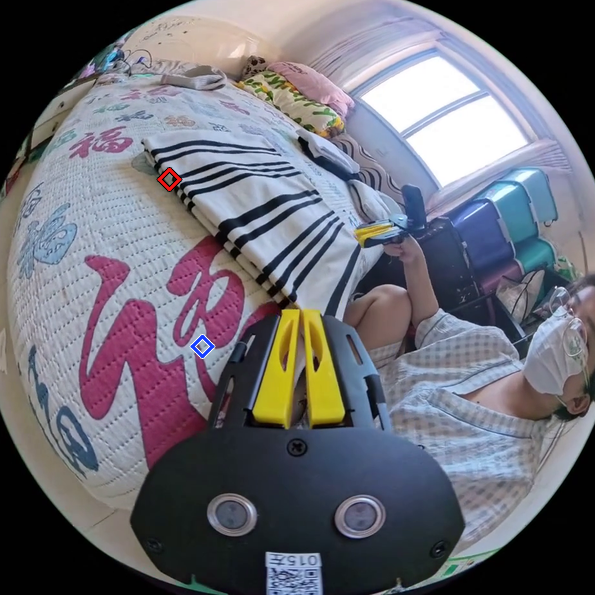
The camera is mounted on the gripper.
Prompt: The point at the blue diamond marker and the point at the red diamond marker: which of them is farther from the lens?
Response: The point at the red diamond marker is deeper.

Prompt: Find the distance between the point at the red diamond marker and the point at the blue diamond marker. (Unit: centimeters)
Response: I get 20.5 cm.

